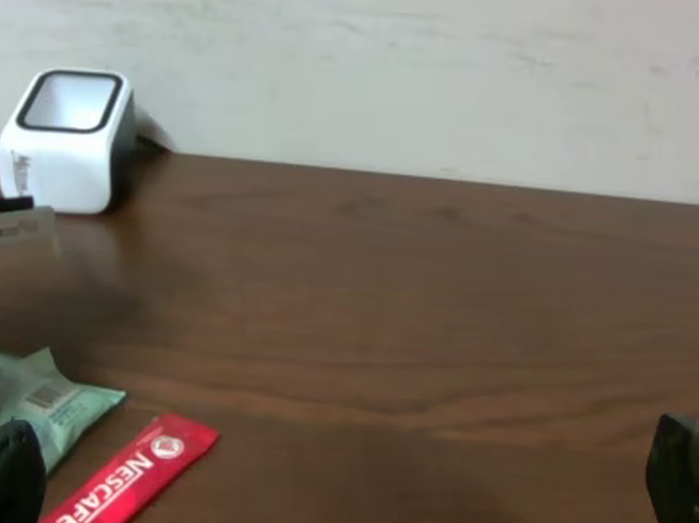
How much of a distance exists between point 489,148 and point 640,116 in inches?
5.50

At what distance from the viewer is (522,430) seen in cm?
33.4

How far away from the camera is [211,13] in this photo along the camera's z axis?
52.9cm

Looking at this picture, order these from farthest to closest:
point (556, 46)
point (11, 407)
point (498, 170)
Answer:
point (498, 170), point (556, 46), point (11, 407)

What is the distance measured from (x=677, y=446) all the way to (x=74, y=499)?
248 mm

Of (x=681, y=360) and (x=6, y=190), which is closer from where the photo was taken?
(x=681, y=360)

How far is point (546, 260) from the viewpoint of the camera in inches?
19.42

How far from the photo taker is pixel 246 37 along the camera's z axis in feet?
1.765

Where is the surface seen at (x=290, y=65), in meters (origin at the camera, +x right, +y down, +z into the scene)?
(-0.055, -0.182, 0.549)

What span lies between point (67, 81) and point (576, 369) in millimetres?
463

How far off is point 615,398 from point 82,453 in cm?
29.9

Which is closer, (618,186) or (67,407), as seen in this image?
(67,407)

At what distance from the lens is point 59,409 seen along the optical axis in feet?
0.939

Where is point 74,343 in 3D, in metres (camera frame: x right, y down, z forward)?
(-0.164, 0.049, 0.354)

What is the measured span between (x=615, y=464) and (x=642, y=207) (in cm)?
35.4

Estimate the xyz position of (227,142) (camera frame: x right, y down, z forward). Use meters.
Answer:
(-0.121, -0.118, 0.591)

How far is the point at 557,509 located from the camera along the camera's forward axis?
0.958ft

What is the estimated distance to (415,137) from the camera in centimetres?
57.9

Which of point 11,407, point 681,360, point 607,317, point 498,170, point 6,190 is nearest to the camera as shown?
point 11,407

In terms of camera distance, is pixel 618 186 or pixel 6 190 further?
pixel 618 186

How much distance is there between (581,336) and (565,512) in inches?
5.94

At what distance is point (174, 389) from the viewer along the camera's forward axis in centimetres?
33.2

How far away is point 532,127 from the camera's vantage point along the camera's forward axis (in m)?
0.569
